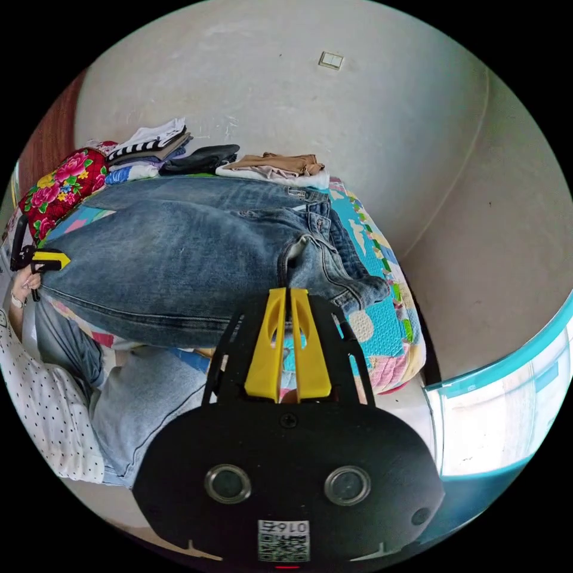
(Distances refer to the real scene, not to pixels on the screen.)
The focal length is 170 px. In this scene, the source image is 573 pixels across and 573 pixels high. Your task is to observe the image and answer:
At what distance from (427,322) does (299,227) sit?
1424mm

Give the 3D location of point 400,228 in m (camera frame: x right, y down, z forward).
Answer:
(0.939, -0.522, 1.180)

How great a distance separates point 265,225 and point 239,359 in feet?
0.930

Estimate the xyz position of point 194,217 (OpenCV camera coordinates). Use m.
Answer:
(-0.185, -0.143, 0.283)

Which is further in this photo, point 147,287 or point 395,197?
point 395,197

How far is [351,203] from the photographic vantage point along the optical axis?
0.582m

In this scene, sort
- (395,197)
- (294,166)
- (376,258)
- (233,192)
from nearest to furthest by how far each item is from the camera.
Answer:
(376,258)
(233,192)
(294,166)
(395,197)

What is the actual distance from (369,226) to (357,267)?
25.6cm

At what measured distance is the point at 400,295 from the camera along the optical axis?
32.4 centimetres

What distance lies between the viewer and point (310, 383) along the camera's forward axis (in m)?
0.061

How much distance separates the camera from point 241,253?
10.19 inches

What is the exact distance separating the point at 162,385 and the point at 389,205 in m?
1.468

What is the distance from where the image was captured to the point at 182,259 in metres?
0.243

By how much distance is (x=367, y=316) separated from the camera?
26.1 cm

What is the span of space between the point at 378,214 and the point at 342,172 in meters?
0.442

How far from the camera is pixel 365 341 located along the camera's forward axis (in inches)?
9.25

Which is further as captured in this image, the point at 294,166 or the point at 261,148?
the point at 261,148

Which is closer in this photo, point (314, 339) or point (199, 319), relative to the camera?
point (314, 339)

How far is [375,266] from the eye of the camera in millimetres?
347

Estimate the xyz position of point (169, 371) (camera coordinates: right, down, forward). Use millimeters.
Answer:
(-172, 116, 189)

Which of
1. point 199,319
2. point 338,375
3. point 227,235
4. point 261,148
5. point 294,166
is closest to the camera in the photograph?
point 338,375

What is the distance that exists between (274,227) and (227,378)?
11.25 inches

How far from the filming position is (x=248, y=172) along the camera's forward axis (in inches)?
22.46
